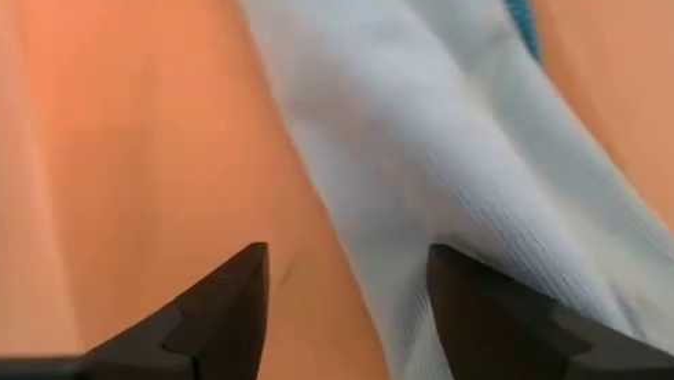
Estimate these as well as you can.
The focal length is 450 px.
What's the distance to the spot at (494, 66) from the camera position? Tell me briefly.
Estimated at 0.119 m.
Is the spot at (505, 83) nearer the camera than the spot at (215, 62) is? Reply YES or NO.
YES
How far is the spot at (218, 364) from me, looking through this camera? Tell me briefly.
The camera is 0.061 m from the spot at (218, 364).
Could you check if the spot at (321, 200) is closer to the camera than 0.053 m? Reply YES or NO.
NO
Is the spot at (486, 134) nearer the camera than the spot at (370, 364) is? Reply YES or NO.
YES
